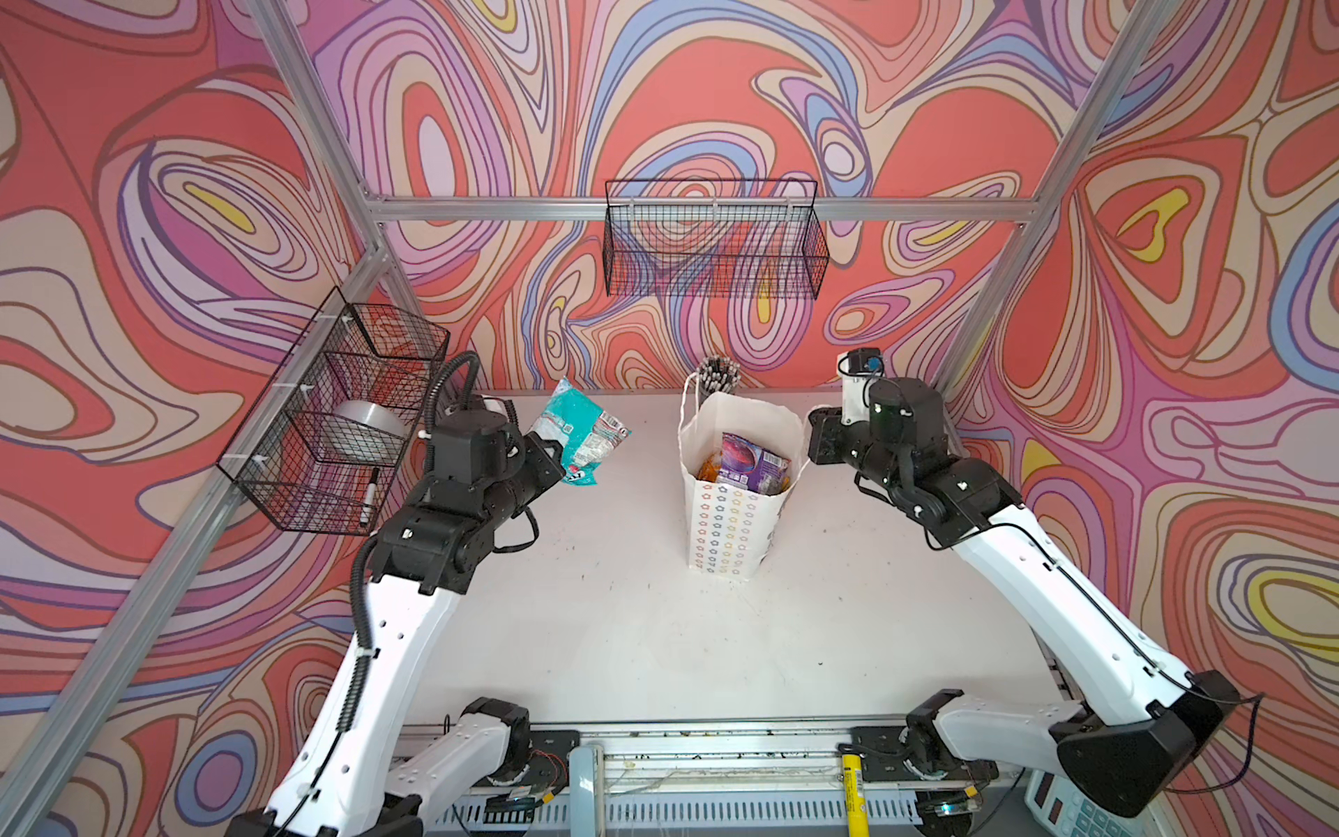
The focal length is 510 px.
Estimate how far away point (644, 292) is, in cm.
109.1
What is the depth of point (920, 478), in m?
0.530
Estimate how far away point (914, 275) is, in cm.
105.4
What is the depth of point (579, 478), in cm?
69.9
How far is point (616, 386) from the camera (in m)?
1.268
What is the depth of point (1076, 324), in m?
0.854
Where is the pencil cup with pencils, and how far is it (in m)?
(717, 374), 1.012 m
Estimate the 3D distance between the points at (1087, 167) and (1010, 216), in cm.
12.1
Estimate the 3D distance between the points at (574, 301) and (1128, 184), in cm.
95.4
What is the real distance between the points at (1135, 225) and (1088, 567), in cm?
52.6
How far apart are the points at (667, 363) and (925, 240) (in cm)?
59.3
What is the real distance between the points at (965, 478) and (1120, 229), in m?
0.596
